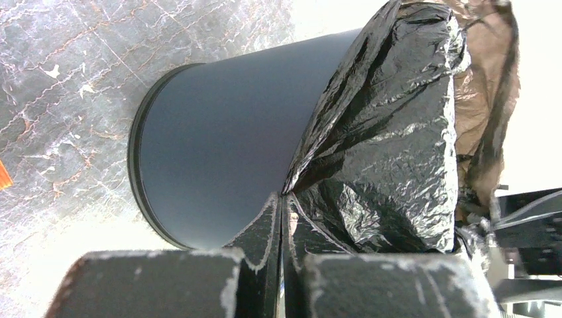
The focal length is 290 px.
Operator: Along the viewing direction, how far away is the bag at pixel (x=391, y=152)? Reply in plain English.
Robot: The camera is 14.2 cm from the bag at pixel (x=391, y=152).
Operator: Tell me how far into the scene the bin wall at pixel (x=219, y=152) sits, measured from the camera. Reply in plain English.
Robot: 21.7 cm or so.
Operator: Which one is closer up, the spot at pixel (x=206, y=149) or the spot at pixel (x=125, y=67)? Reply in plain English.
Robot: The spot at pixel (x=206, y=149) is closest.
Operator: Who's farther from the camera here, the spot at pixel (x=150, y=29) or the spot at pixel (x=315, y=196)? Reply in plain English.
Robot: The spot at pixel (x=150, y=29), I'd say.
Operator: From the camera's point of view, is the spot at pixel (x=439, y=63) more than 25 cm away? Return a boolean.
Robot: False
